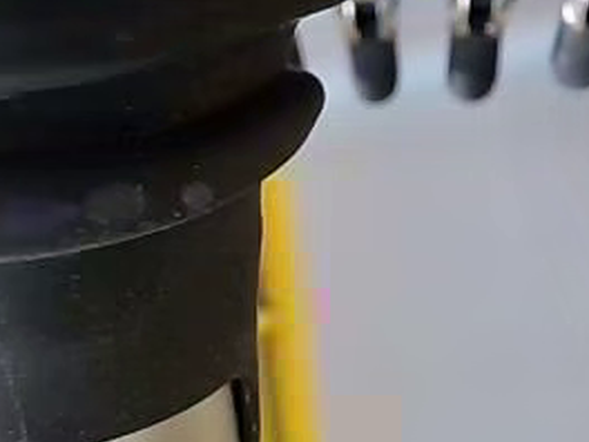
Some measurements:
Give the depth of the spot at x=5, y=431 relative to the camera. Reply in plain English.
Approximately 0.071 metres.

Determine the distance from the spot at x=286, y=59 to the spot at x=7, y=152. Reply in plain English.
My estimate is 0.030 metres.

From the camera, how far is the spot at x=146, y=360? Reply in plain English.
0.071 metres, roughly.

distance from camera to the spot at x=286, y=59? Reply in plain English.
Around 0.075 metres.

